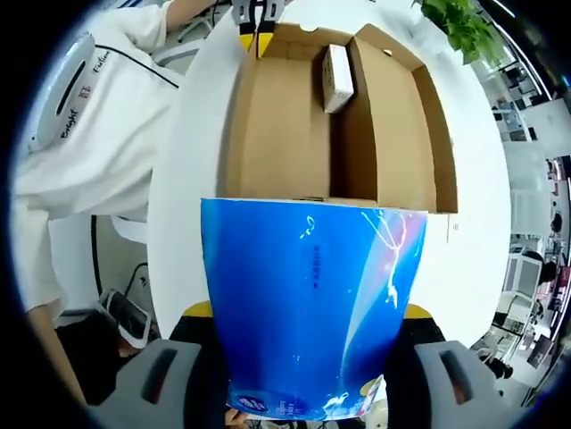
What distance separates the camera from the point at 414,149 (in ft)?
0.73

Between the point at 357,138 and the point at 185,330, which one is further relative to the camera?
the point at 357,138

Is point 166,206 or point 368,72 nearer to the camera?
point 368,72

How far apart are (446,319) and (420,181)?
40.7 centimetres

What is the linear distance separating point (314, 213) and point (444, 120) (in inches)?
12.80

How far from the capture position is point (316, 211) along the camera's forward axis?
0.209 ft

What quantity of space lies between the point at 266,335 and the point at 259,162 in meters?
0.23

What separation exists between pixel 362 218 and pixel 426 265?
1.147 ft

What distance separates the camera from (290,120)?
0.26 metres

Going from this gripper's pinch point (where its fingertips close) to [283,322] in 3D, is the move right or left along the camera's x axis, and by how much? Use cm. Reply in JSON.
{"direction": "left", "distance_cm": 1.8}

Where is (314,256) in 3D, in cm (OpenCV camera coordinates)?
(0.5, 1.3, 6.4)

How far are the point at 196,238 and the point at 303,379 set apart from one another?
0.761 feet

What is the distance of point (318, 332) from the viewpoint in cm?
6.2

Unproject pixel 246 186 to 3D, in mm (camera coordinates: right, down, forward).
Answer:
(-74, -44, 247)

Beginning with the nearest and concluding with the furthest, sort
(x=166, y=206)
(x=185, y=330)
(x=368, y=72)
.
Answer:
1. (x=185, y=330)
2. (x=368, y=72)
3. (x=166, y=206)

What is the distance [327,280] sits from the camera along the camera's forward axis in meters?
0.06

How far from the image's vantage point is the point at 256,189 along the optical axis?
25.0cm

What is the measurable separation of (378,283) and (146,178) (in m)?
0.36

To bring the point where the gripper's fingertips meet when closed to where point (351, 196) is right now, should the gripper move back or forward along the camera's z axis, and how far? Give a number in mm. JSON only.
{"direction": "forward", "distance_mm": 113}

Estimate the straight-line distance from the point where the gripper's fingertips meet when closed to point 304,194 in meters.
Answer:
0.16

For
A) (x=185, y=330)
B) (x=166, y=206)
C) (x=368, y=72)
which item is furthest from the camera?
(x=166, y=206)

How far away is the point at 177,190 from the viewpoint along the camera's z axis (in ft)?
0.75

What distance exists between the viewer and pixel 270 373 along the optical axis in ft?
0.20

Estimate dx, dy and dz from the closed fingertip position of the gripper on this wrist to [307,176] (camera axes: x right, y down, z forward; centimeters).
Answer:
(-0.2, -11.5, 13.7)

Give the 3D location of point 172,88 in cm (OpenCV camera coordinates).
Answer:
(-23.5, -23.6, 22.0)

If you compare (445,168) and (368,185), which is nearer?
(368,185)

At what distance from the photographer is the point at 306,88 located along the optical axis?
26.5 centimetres
